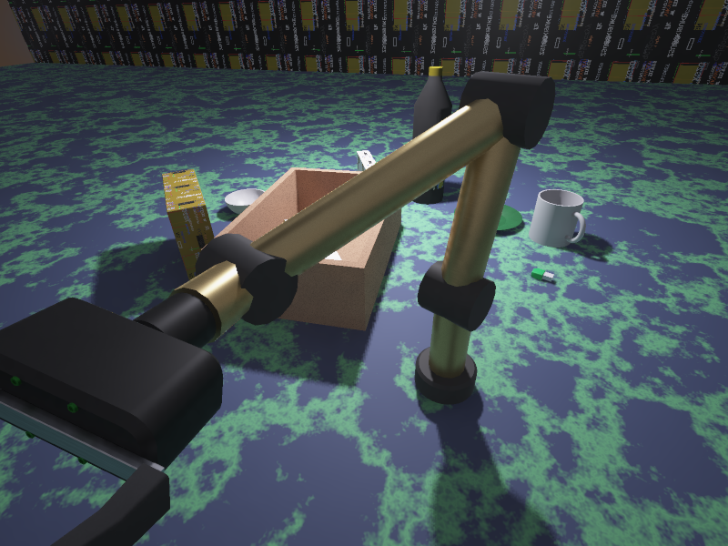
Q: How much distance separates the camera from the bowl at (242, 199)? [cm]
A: 102.0
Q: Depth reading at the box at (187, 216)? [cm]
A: 66.8
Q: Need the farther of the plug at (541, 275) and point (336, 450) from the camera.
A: plug at (541, 275)
